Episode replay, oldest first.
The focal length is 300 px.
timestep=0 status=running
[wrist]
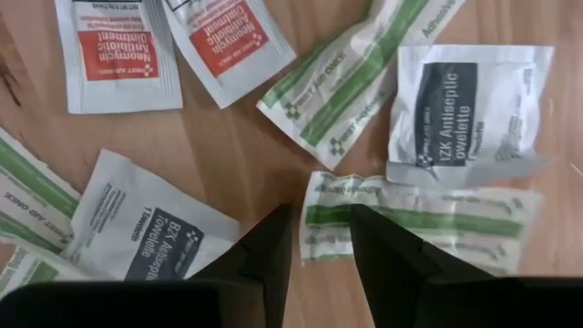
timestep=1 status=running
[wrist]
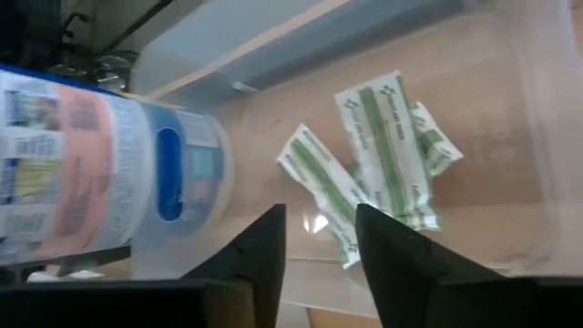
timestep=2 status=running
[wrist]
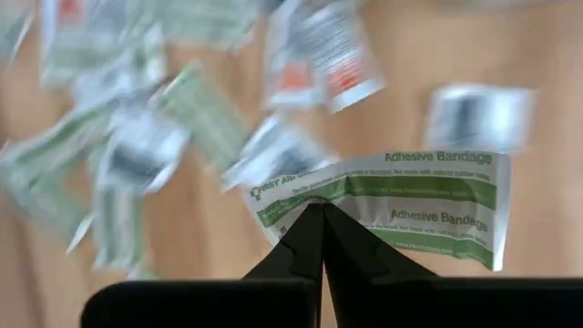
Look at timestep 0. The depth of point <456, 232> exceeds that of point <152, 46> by 21mm.
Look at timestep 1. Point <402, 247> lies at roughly 71mm from the camera.
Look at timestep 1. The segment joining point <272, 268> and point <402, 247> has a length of 33mm.
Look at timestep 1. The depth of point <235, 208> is 231mm.
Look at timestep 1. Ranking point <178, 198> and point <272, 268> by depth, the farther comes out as point <178, 198>.
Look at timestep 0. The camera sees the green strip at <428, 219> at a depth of 115mm.
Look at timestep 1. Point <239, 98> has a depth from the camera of 229mm.
